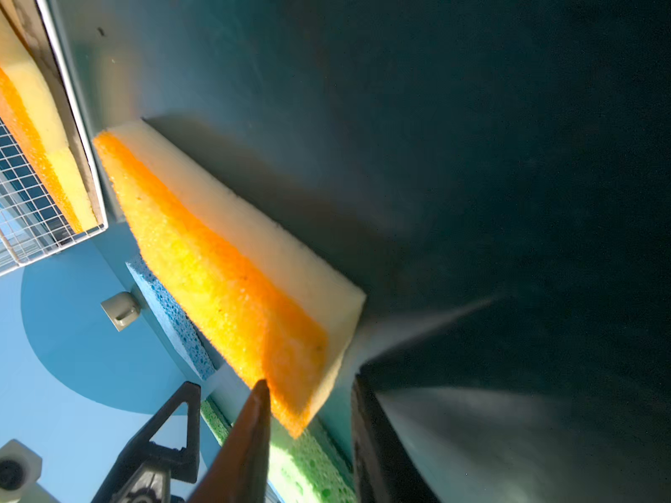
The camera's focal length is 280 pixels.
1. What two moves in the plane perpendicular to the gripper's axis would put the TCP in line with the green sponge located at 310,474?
right by 0.3 centimetres / down by 6.5 centimetres
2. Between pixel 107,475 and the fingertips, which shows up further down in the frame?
pixel 107,475
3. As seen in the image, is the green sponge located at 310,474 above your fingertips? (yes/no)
no
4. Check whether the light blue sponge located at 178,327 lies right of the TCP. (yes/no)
no
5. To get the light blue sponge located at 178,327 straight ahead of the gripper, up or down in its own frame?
down
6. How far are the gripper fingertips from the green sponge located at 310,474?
6.5 centimetres
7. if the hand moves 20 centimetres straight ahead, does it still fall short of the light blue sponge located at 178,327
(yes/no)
no
